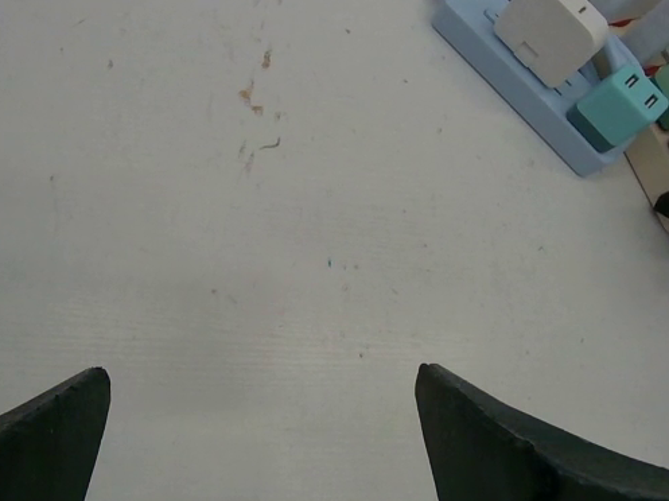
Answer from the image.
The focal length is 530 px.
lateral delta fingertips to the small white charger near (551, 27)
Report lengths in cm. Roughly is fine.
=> Right 18 centimetres.
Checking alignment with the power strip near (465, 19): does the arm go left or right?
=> Right.
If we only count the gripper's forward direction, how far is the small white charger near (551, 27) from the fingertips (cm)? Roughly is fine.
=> 27 centimetres.
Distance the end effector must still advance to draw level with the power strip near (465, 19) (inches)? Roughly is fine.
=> 12 inches.
